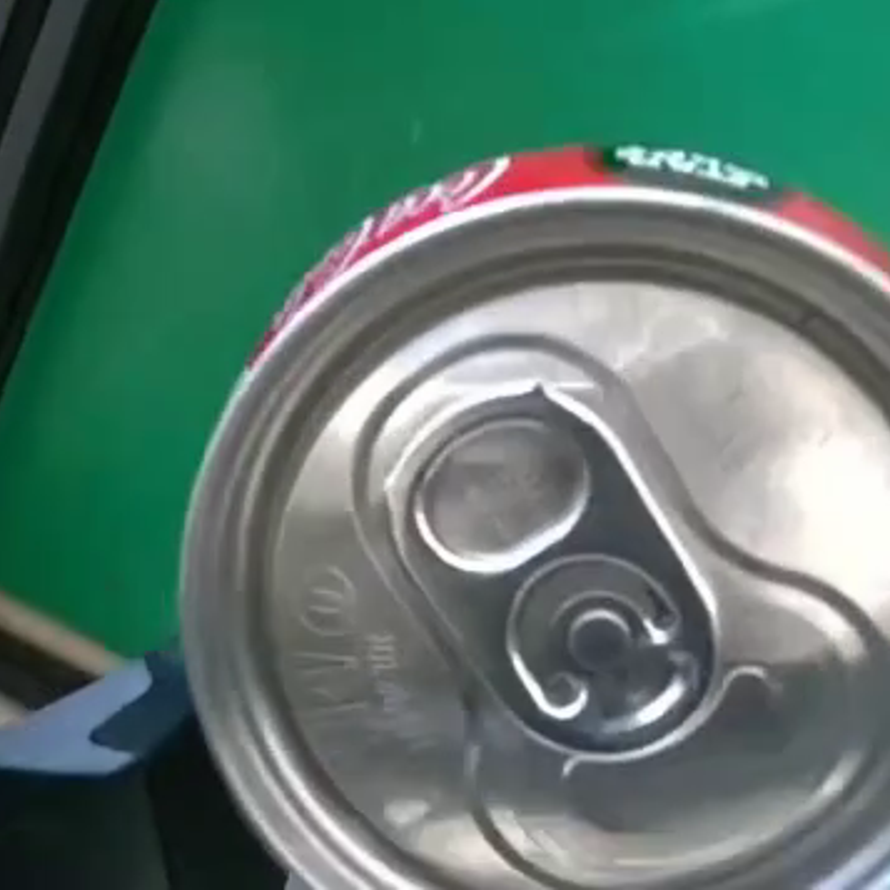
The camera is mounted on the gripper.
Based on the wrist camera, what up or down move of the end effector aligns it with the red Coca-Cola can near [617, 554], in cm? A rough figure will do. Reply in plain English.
The gripper's vertical error to the red Coca-Cola can near [617, 554], expressed in its own frame, is 3 cm up.
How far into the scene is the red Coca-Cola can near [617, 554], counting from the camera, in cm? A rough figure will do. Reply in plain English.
The camera's distance to the red Coca-Cola can near [617, 554] comes out to 6 cm.
